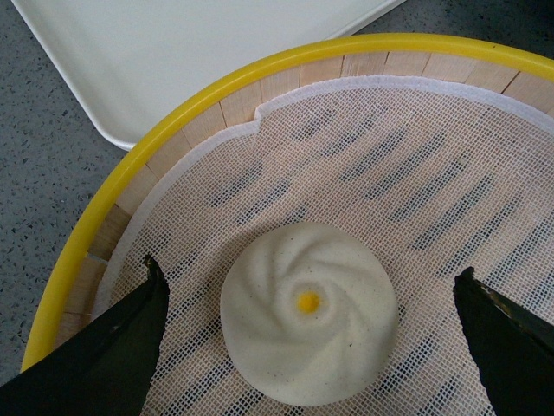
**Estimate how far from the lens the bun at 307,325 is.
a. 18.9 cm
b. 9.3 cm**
b

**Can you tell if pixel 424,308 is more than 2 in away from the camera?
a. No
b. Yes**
b

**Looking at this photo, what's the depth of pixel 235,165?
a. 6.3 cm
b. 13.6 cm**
b

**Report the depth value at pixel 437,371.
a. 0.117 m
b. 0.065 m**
a

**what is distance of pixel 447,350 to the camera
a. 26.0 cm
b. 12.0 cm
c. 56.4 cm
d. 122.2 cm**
b

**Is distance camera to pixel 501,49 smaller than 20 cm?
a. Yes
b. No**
a

